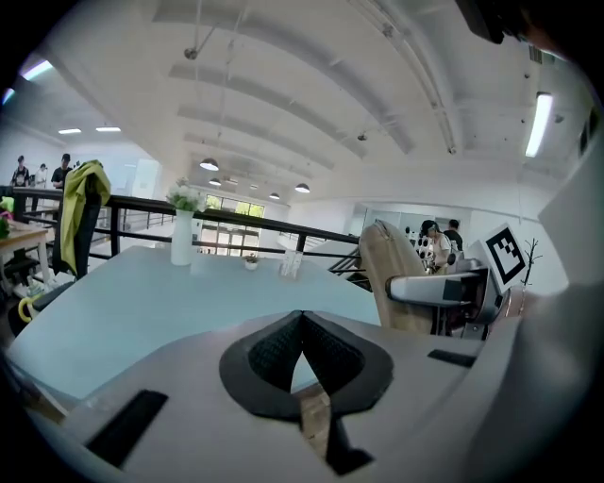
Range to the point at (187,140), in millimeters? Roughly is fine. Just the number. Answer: 3309
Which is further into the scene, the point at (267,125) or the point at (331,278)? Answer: point at (267,125)
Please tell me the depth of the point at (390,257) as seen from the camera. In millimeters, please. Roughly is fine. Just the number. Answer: 136
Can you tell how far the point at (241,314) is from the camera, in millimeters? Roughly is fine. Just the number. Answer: 341
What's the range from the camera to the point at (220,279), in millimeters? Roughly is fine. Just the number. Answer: 495
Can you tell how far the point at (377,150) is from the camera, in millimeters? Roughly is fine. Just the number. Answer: 3387
